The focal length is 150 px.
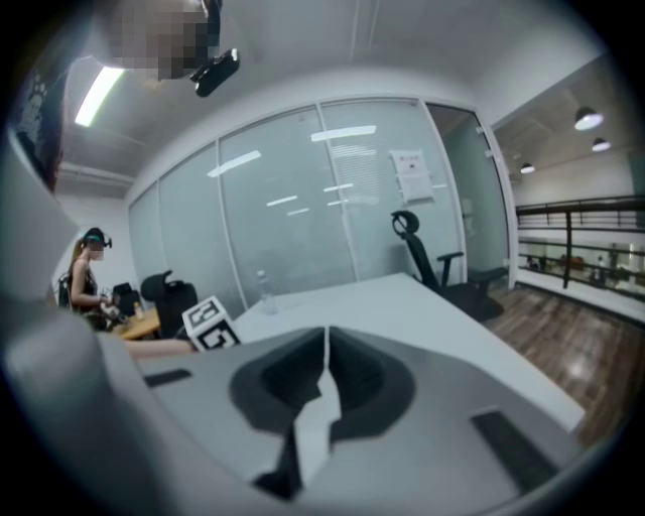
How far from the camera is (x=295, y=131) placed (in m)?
1.134

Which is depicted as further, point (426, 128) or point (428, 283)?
point (426, 128)

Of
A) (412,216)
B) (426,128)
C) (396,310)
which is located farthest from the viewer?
(426,128)

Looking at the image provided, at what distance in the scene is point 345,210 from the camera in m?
1.193

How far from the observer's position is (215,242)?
4.206 feet

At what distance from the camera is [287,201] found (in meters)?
1.209

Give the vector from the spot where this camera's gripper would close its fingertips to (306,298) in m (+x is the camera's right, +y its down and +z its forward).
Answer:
(-0.113, 0.206, 0.762)

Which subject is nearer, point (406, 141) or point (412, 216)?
point (412, 216)

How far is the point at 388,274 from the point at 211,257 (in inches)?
66.94

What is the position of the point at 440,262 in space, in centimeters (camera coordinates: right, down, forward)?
(105.1, 7.0, 120.7)

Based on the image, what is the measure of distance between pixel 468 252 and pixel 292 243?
1.887 metres

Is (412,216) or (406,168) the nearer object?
(412,216)

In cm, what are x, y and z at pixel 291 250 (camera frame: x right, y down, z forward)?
(-29.9, -3.9, 125.3)

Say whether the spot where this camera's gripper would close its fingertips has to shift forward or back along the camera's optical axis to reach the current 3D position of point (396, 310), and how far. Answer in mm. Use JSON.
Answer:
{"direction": "forward", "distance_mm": 424}

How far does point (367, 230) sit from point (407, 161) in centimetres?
73.2

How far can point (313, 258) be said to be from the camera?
1.251 metres

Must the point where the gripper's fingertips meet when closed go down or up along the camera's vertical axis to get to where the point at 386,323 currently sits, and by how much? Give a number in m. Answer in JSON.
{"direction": "down", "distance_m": 0.181}

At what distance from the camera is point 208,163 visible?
119.8cm

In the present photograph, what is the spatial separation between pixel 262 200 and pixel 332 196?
1.985 ft

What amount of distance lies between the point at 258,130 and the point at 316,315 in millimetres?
1679

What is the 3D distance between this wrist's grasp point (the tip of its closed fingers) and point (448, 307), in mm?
560

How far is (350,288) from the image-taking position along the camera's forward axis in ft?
2.913

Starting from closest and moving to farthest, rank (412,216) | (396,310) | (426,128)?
(396,310) → (412,216) → (426,128)

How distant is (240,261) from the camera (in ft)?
4.232

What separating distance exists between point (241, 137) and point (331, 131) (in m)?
0.890

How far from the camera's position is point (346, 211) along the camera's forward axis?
1.197 meters

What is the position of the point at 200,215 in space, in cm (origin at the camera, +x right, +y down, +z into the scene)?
(-130.9, -41.1, 126.0)
